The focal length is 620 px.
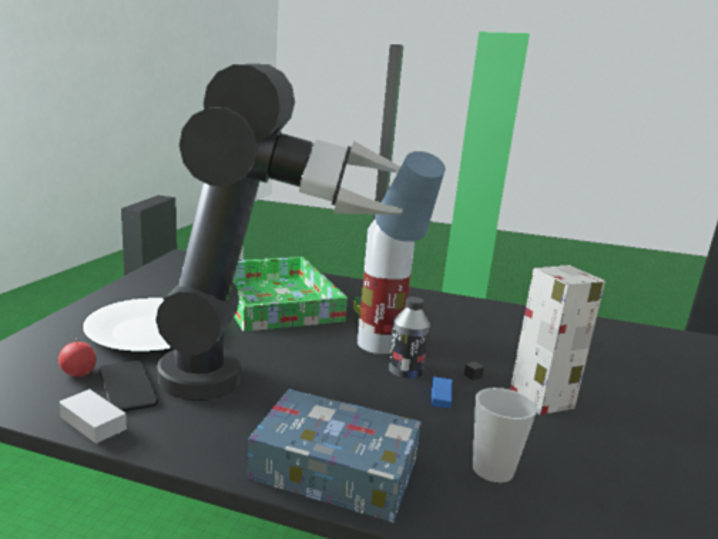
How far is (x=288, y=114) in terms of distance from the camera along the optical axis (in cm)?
92.2

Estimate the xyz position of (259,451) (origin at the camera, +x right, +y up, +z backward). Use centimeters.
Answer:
(-12.9, -23.7, -79.8)

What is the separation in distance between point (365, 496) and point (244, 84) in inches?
21.97

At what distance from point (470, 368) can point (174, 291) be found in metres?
0.546

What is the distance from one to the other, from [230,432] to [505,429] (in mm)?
392

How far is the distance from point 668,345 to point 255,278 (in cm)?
92.3

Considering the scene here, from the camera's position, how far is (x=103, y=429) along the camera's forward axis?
85.7cm

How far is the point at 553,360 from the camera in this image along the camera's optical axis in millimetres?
1026

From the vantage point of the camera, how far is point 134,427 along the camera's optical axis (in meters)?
0.901

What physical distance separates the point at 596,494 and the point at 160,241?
2.130m

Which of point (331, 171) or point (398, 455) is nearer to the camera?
point (398, 455)

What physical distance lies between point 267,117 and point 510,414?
534mm

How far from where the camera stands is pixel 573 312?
1.009 m

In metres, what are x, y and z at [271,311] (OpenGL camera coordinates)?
(-0.181, -0.086, -1.266)

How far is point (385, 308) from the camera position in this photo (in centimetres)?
118.6

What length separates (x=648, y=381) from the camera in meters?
1.212

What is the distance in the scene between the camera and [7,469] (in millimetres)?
1886

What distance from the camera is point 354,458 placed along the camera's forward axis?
78.3 cm

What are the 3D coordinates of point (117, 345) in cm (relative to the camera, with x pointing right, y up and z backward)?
(-44.7, -14.1, -111.0)
